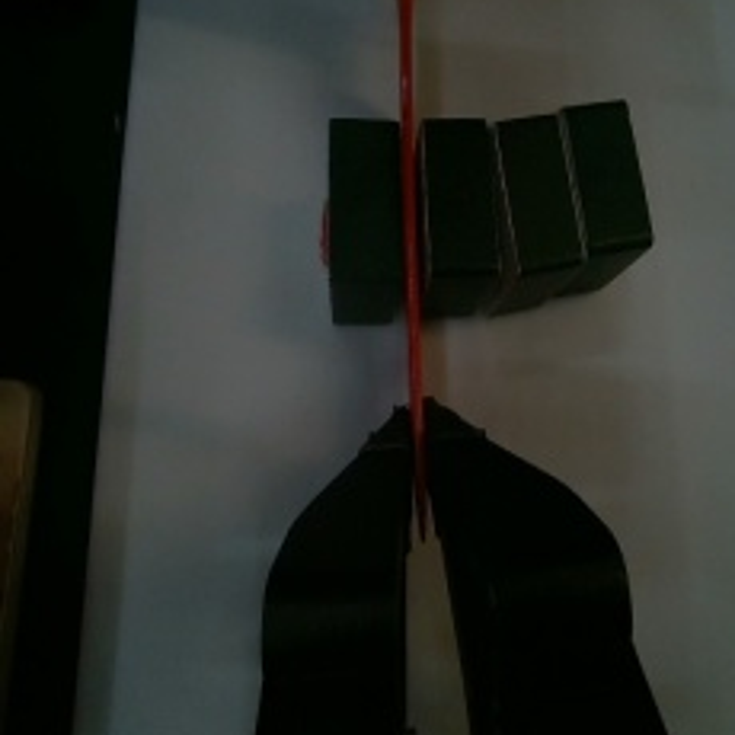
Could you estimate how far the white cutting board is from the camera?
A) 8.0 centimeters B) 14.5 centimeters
B)
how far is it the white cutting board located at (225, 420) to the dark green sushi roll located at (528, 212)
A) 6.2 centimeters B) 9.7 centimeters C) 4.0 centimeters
B)
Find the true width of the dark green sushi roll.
2.1 centimeters
